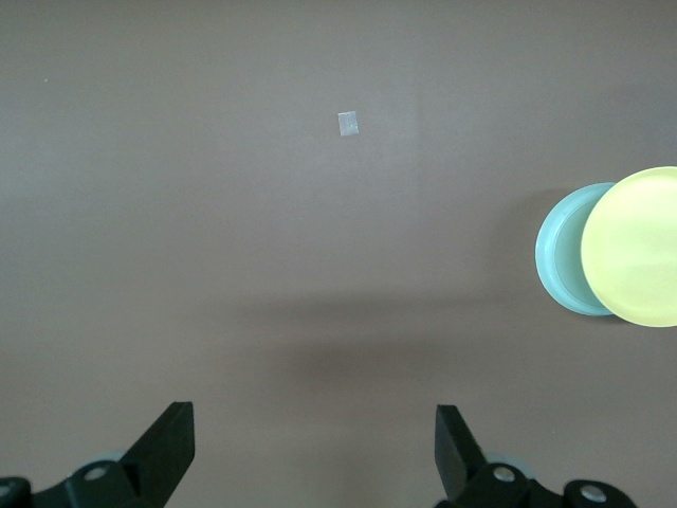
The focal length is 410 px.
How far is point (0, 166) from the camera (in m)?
0.58
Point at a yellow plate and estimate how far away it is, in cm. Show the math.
Location: (628, 243)
Endpoints: (628, 177), (628, 321)
Size in the image = 321 - 177 = 144 px
Physical size ≈ 16.3 cm
Depth = focal length * physical size / size in the image = 410 * 16.3 / 144 = 46.4 cm
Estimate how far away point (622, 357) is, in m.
0.57
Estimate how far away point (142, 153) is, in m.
0.57
